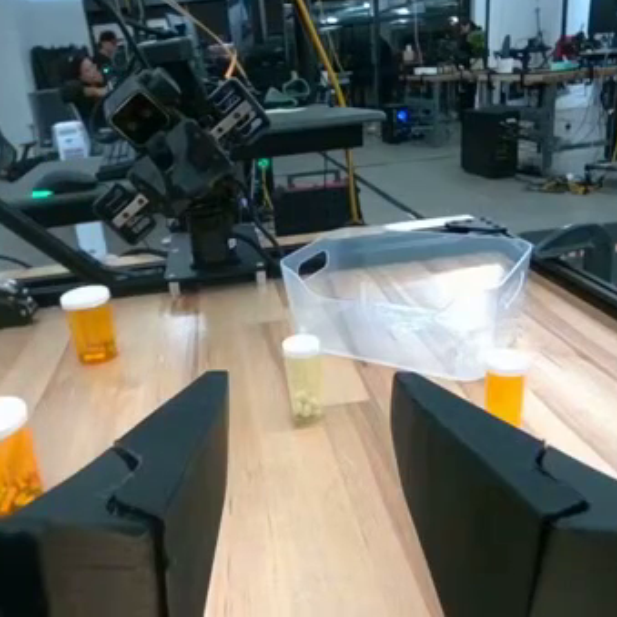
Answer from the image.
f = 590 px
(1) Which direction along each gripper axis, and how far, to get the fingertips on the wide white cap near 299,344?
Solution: 0.6 in to the right; 5.0 in down; 11.2 in forward.
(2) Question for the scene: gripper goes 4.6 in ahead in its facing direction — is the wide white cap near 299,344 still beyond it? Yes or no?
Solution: Yes.
